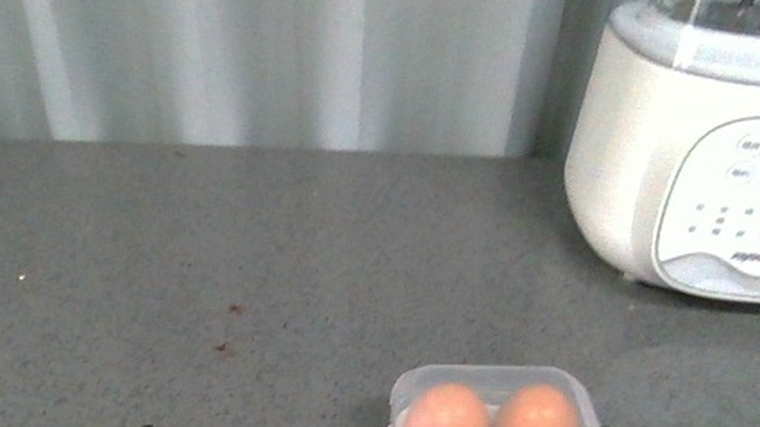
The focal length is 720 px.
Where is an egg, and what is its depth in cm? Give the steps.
Location: (537, 422)
Edges: (494, 426), (578, 426)
Size in pixels = 578 − 494 = 84 px
Physical size ≈ 4.0 cm
Distance from the camera = focal length × physical size / size in pixels = 720 × 4.0 / 84 = 34.3 cm
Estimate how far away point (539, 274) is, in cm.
56.1
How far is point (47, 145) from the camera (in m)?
0.759
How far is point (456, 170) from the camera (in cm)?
72.1
